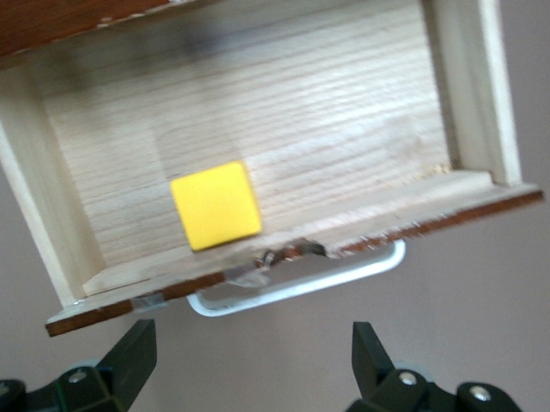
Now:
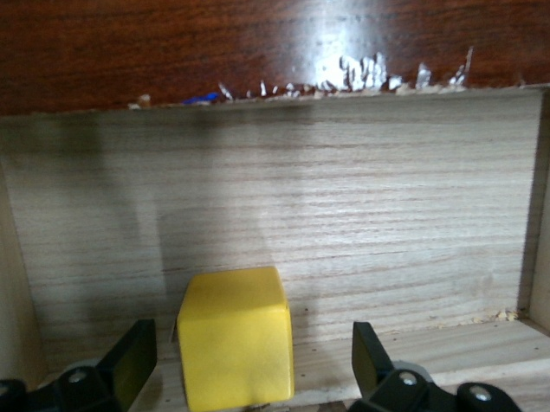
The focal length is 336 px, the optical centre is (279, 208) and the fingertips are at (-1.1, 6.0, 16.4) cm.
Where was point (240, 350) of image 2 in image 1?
[216, 198]
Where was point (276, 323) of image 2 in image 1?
[237, 174]
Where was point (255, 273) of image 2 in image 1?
[228, 164]
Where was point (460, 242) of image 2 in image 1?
[383, 114]
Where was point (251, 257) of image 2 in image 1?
[225, 156]
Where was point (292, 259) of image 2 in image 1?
[255, 152]
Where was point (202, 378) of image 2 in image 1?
[195, 224]
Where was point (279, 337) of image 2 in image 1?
[241, 185]
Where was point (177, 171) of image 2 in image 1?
[160, 104]
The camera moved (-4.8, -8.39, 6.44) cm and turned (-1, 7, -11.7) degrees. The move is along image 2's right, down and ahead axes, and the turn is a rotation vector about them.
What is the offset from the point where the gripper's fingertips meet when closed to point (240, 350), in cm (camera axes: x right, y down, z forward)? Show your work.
In image 1: (216, 198)
Lens distortion: small
With the camera's turn undone = (216, 198) rotated by (1, -7, 11.7) degrees = (177, 175)
Parallax in y = 175 - 350 = -175 px
Pixels from centre = 175 - 208 = -33 px
Depth = (focal length * move down - pixels from centre * move ahead) / parallax = (336 * (-8.39) - (-33) * 6.44) / (-175) = (-2819.04 - (-212.52)) / (-175) = -2606.52 / (-175) = 14.9 cm
Right of the camera = (x - centre x) * depth / focal length = (240 - 279) * 14.9 / 336 = -1.7 cm
Down from the camera = (y - centre y) * depth / focal length = (350 - 208) * 14.9 / 336 = 6.3 cm
From the fingertips = (right, down, depth) - fingertips = (-1.7, 6.3, 14.9) - (-1.1, 6.0, 16.4) = (-0.6, 0.3, -1.5) cm
Between the fingers? yes
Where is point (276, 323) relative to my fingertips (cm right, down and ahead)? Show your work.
In image 1: (237, 174)
Lens distortion: small
With the camera's turn undone = (237, 174) rotated by (1, -7, 11.7) degrees = (203, 155)
Parallax in y = 155 - 323 = -168 px
Pixels from centre = 155 - 208 = -53 px
Depth = (focal length * move down - pixels from centre * move ahead) / parallax = (336 * (-8.39) - (-53) * 6.44) / (-168) = (-2819.04 - (-341.32)) / (-168) = -2477.72 / (-168) = 14.7 cm
Right of the camera = (x - centre x) * depth / focal length = (276 - 279) * 14.7 / 336 = -0.1 cm
Down from the camera = (y - centre y) * depth / focal length = (323 - 208) * 14.7 / 336 = 5.0 cm
From the fingertips = (right, down, depth) - fingertips = (-0.1, 5.0, 14.7) - (-1.1, 6.0, 16.4) = (1.0, -1.0, -1.7) cm
Between the fingers? maybe
